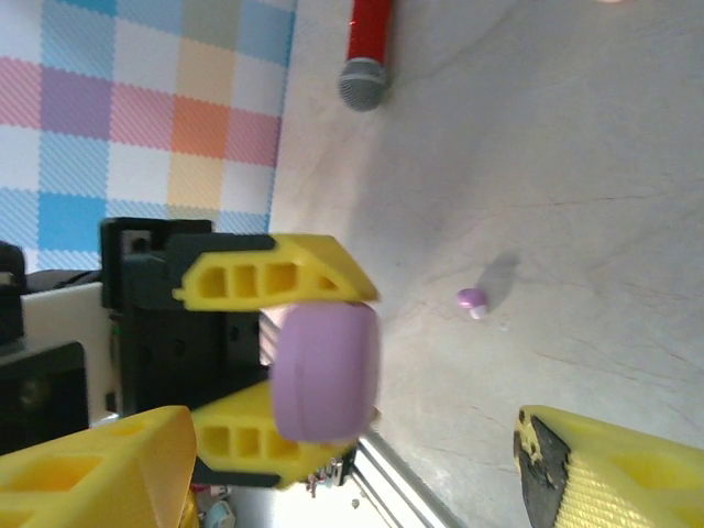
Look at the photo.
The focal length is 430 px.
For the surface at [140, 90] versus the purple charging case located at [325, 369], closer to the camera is the purple charging case located at [325, 369].
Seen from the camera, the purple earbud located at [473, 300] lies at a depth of 32 centimeters.
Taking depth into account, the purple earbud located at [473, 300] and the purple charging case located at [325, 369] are 23 centimeters apart.
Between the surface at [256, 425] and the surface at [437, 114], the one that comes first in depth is the surface at [256, 425].
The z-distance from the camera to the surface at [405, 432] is 40 centimeters.
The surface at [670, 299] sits 22 centimeters from the camera.
